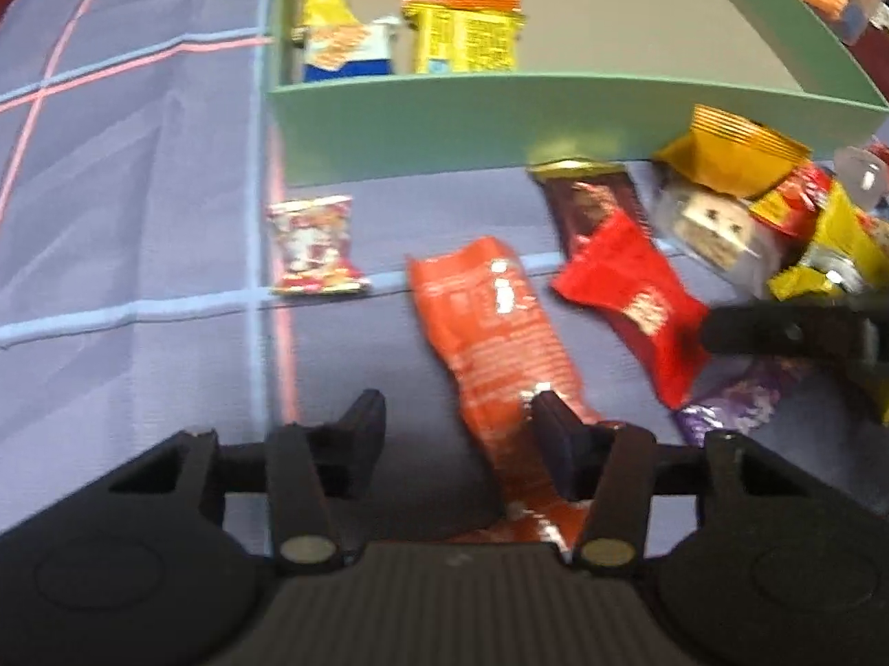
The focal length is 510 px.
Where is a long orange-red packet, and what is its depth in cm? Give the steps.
Location: (493, 318)
Opposite edges: (458, 410), (579, 376)
Apparent span = √((579 − 458)² + (410 − 376)²) = 126 px
Physical span ≈ 4.4 cm
Distance from the camera = focal length × physical span ÷ apparent span = 510 × 4.4 ÷ 126 = 17.8 cm
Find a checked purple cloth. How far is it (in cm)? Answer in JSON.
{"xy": [108, 222], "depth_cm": 19.4}
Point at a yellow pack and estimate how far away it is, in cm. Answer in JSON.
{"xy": [465, 36], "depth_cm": 24.4}
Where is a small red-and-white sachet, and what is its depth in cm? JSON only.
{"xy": [314, 246], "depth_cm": 18.6}
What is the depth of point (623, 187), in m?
0.227
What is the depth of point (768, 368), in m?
0.187
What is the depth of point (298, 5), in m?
0.254
